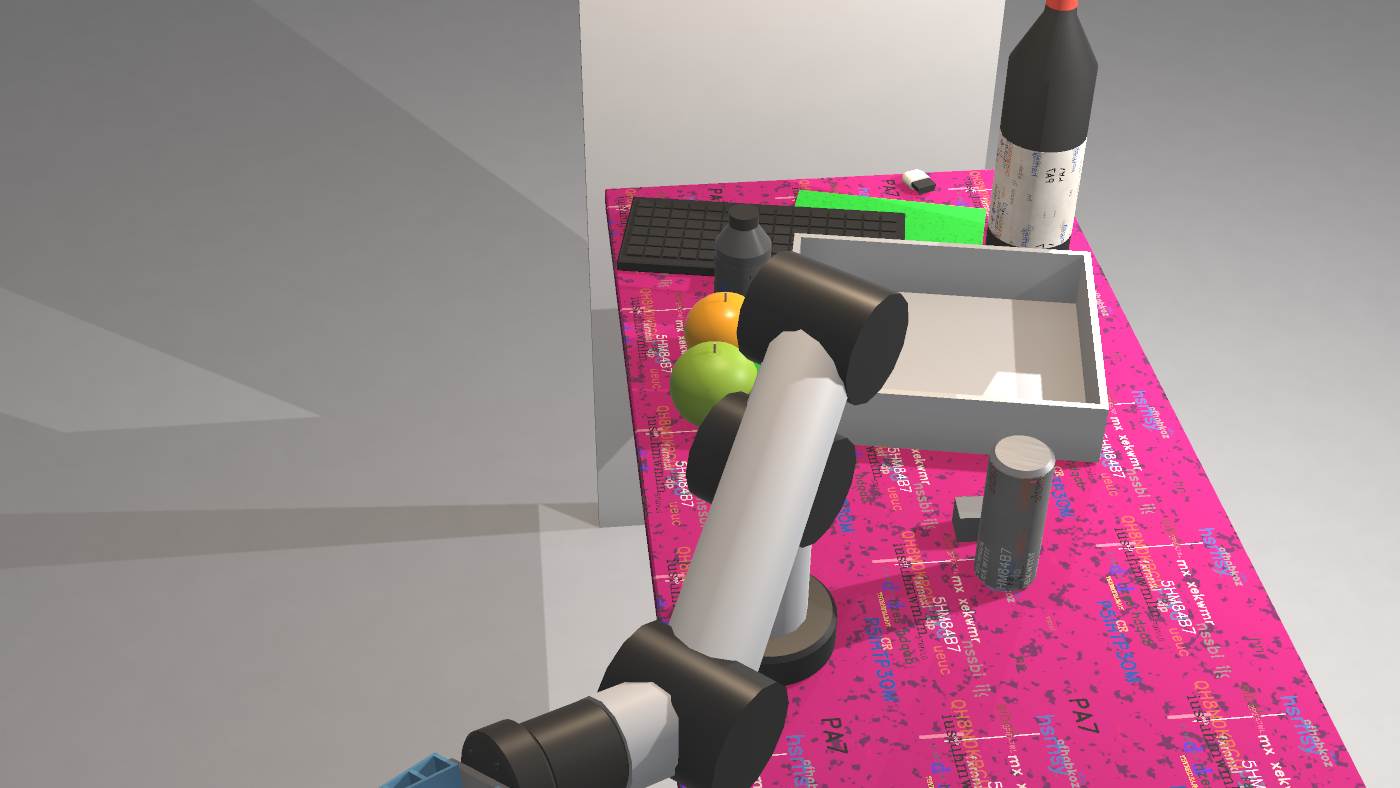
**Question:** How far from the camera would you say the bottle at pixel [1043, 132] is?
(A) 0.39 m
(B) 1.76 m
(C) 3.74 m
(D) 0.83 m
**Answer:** B

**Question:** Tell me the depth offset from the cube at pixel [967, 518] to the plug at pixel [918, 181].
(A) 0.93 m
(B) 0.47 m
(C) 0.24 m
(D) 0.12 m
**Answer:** B

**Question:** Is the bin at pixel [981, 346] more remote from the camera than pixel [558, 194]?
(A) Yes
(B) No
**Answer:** B

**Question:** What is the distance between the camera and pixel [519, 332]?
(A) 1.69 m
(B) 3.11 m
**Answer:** B

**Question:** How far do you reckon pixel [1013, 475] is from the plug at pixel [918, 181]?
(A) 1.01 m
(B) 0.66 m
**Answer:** B

